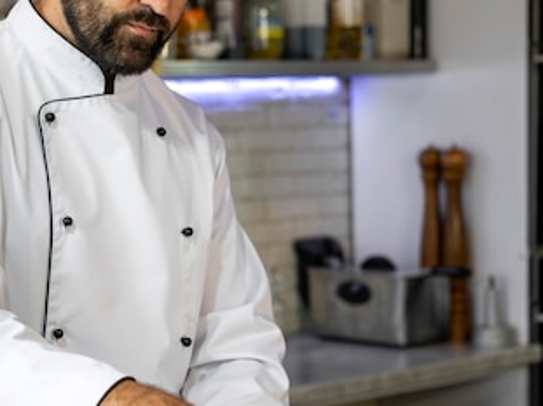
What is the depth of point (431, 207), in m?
5.043
